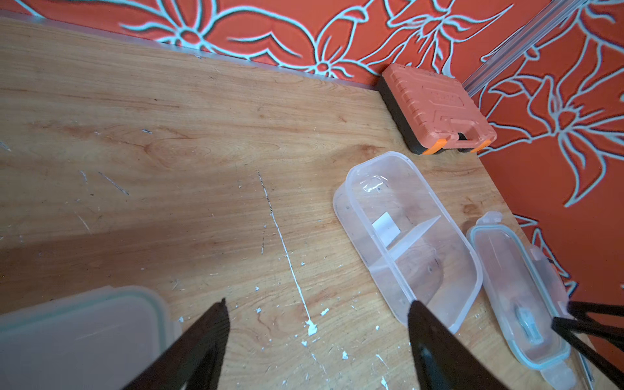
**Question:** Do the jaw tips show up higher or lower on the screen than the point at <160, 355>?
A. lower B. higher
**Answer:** B. higher

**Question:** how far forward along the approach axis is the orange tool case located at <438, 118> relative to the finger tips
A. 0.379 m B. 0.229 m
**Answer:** A. 0.379 m

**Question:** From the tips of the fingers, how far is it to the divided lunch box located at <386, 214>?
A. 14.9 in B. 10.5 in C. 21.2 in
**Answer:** B. 10.5 in

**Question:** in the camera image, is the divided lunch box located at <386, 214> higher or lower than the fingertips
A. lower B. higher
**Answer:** B. higher

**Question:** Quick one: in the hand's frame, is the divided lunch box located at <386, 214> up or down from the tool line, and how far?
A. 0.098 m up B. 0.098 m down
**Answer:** B. 0.098 m down

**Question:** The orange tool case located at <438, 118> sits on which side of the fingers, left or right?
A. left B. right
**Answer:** B. right

